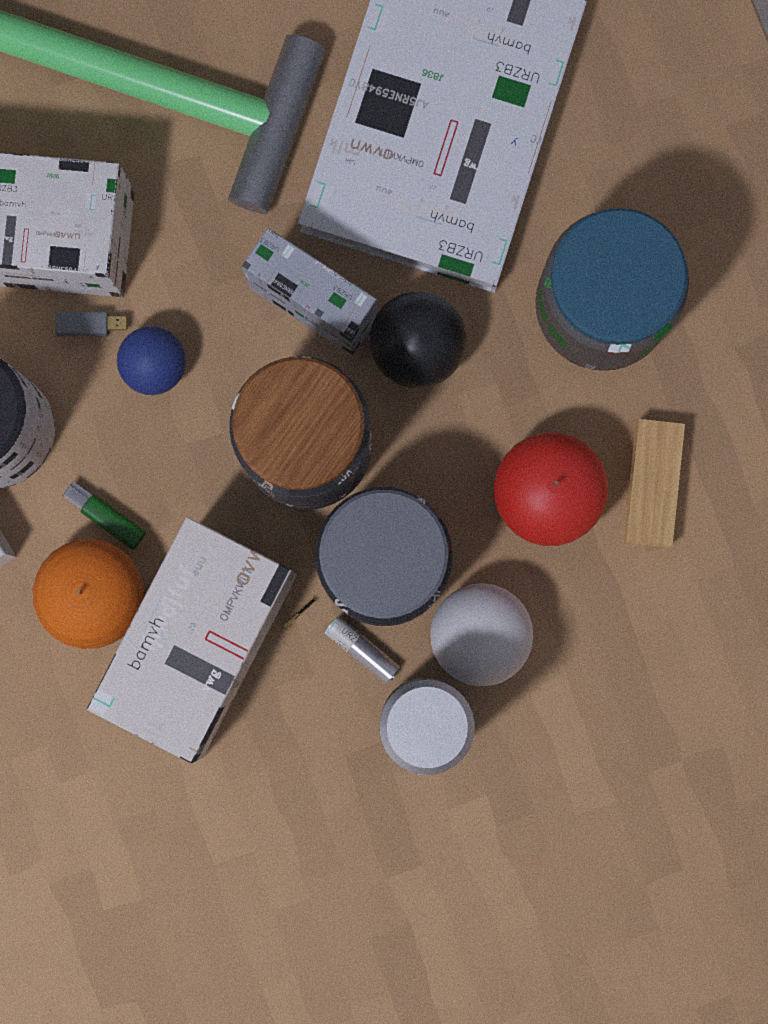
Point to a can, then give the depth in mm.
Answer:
(426, 726), 1120 mm

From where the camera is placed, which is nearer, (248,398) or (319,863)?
(248,398)

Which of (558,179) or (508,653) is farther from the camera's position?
(558,179)

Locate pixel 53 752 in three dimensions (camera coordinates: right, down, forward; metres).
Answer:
(-0.206, 0.150, 1.253)

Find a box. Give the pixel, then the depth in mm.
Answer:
[310,291], 1199 mm

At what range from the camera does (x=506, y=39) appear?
49.57 inches

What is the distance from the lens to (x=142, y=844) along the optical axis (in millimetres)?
1249

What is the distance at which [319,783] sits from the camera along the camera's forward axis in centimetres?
125.1

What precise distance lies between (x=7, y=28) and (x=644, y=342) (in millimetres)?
445

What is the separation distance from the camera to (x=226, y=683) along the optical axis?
1183 mm

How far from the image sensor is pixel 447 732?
3.673 feet

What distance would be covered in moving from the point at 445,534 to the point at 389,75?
0.30 m

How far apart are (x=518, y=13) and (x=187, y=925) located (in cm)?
60.4

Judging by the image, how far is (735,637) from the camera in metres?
1.26

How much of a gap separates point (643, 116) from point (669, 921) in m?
0.51

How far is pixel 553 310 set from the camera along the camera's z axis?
1190mm

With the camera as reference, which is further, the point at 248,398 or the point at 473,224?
the point at 473,224

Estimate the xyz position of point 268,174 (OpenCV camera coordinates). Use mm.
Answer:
(-72, -210, 1255)

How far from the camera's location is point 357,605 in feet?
3.82
